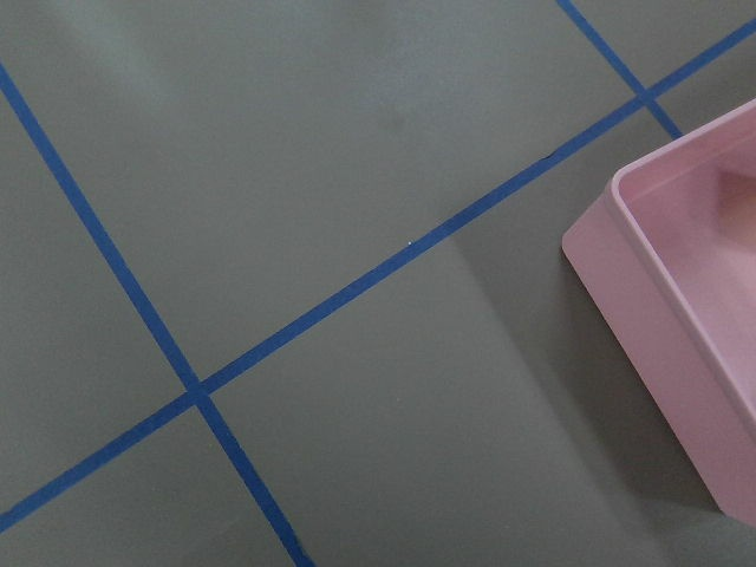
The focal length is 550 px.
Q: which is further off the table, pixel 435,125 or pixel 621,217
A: Pixel 621,217 is higher.
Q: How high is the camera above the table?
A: The camera is at 37.7 cm.
